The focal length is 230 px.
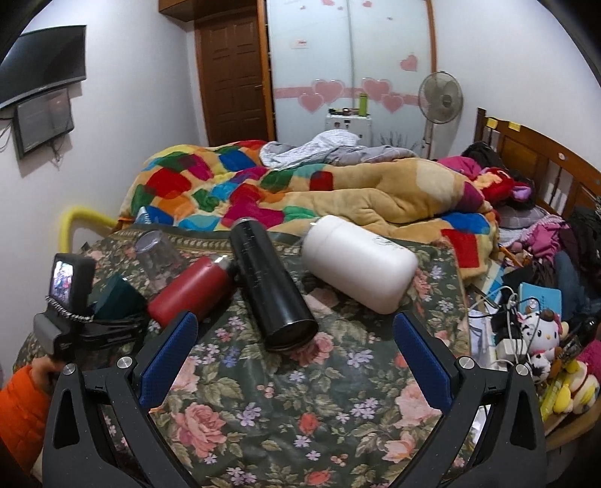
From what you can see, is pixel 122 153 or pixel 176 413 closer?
pixel 176 413

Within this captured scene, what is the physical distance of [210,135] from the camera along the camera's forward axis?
2.55 m

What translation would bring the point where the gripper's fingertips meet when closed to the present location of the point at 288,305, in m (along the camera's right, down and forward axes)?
(-0.006, 0.020, 0.098)

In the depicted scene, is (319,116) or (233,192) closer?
(233,192)

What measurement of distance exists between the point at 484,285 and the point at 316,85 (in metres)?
1.94

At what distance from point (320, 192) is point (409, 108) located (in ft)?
5.82

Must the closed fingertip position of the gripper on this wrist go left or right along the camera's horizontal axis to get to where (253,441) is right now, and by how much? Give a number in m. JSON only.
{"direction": "left", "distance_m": 0.040}

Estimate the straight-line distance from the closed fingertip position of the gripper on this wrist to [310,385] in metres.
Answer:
0.14

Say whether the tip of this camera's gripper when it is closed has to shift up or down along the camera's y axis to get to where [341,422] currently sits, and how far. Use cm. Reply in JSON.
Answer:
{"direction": "down", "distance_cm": 13.6}

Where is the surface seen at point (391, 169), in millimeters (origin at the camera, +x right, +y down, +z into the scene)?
(281, -225, 599)

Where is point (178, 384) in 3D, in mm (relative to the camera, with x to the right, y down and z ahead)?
(-133, 159, 213)

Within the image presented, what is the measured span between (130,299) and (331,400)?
0.930 feet

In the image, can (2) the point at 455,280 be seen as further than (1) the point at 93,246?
No

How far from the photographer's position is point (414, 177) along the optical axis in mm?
557

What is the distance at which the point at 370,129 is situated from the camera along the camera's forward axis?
5.111ft

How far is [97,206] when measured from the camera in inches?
43.31

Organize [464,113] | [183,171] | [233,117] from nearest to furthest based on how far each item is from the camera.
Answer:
[183,171] → [464,113] → [233,117]

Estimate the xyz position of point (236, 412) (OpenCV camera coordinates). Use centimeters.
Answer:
(-5.8, 17.0, 19.2)

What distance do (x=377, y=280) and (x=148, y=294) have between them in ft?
1.14

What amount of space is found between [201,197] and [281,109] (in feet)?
5.00

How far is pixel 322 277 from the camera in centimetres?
29.5

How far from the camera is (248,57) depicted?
191.3 cm

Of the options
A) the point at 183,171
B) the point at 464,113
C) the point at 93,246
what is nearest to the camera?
the point at 93,246

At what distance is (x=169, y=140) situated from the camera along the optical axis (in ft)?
6.24

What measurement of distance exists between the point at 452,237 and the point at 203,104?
9.460 feet

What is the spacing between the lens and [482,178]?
2.331 ft

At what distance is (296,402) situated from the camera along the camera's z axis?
0.20m
